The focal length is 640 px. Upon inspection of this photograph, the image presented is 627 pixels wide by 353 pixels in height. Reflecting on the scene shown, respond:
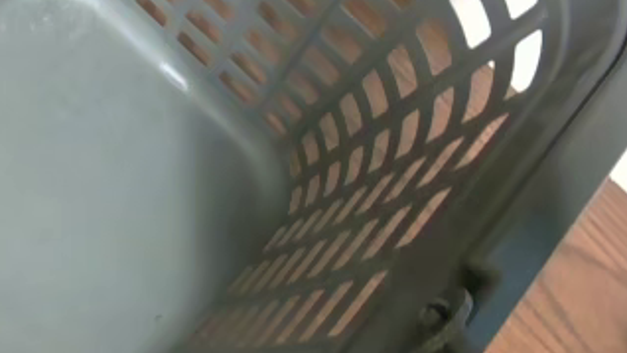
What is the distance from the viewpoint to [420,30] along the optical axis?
0.971 ft

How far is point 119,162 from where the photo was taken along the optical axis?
386 mm

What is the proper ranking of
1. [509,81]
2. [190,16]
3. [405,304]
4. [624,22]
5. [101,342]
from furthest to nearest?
[190,16], [101,342], [509,81], [624,22], [405,304]

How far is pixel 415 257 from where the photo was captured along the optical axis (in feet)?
0.510

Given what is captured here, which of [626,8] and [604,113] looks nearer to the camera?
[604,113]

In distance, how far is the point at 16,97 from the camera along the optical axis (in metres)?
0.374

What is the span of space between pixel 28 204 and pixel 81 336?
0.083 metres

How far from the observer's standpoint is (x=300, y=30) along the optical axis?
0.347 metres

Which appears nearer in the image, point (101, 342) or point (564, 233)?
point (564, 233)

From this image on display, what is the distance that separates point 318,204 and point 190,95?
0.382 ft

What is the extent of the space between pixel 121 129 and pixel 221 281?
0.114 meters

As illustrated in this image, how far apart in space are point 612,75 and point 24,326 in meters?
0.302

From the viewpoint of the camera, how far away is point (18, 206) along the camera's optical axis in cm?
35.3

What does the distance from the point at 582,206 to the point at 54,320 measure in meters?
0.286

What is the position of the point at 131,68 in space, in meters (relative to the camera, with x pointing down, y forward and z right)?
(-0.069, 0.409, -0.118)

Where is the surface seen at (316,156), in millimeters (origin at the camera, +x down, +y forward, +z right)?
(-11, 397, 0)

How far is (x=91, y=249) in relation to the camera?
1.189ft

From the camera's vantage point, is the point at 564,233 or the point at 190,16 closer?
the point at 564,233

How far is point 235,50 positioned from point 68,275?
0.538 feet

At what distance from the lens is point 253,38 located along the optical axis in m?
0.372

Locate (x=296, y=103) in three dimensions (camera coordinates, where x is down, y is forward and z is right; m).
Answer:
(-0.042, 0.387, -0.011)

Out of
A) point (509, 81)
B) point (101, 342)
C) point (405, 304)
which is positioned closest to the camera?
point (405, 304)

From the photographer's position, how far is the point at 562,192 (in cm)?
15.8
